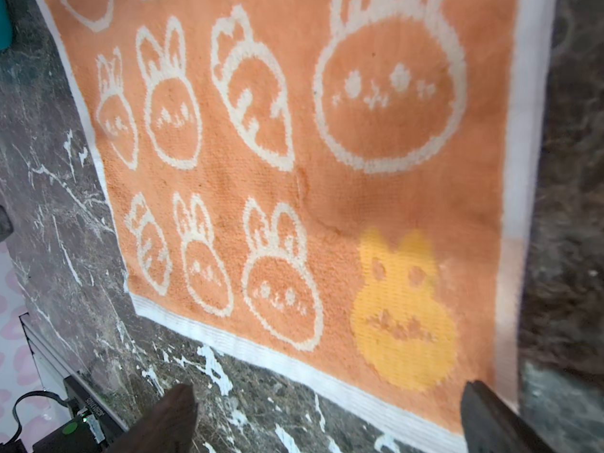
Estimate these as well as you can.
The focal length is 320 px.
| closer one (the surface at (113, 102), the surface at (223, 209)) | The surface at (223, 209) |
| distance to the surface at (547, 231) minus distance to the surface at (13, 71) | -0.233 m |
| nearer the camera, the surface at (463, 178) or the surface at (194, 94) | The surface at (463, 178) |
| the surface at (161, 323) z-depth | 0.263 m |
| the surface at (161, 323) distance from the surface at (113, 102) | 0.154 m |
